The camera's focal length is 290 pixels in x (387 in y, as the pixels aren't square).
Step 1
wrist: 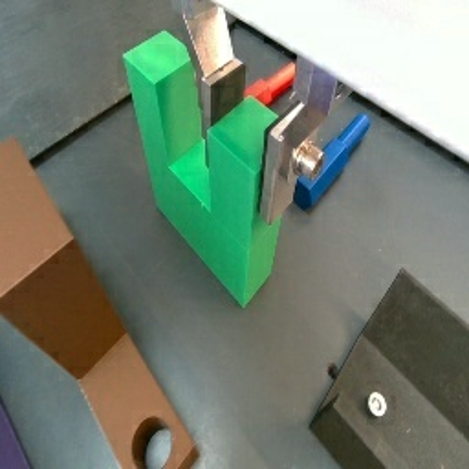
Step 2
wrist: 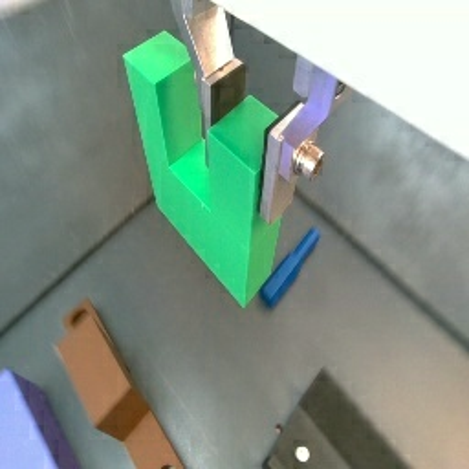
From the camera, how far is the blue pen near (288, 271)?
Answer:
The camera is 34.0 centimetres from the blue pen near (288, 271).
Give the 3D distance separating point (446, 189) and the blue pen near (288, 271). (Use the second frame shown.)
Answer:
Best guess: 18.8 centimetres.
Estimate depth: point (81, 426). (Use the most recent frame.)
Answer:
28.4 centimetres from the camera.
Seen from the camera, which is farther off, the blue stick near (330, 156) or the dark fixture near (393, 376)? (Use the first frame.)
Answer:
That would be the blue stick.
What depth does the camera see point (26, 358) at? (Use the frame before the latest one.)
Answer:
That's 18.5 centimetres.
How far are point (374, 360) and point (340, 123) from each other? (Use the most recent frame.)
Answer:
~22.1 centimetres
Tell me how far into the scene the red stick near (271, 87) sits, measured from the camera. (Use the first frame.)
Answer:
28.9 centimetres.
